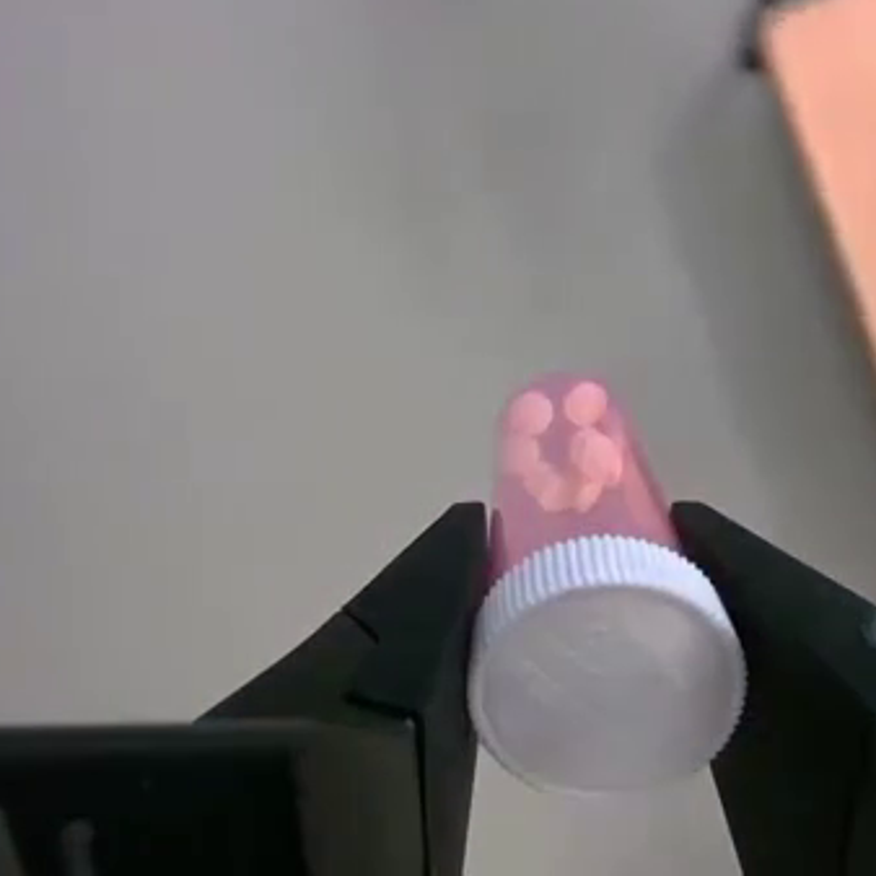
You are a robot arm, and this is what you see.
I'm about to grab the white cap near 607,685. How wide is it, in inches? approx. 1.0 inches
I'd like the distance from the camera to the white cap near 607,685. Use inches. approx. 3.0 inches
